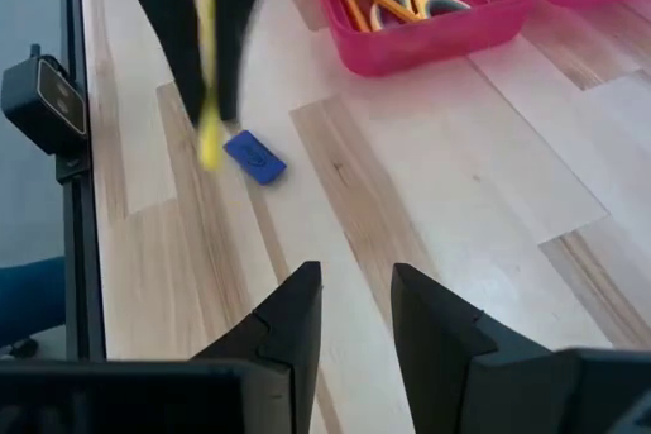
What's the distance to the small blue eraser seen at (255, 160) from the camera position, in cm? Approx. 26.0 centimetres.
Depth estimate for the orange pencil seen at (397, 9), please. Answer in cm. Approx. 29.5 centimetres.
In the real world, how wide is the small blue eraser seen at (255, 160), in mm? Approx. 21 millimetres.
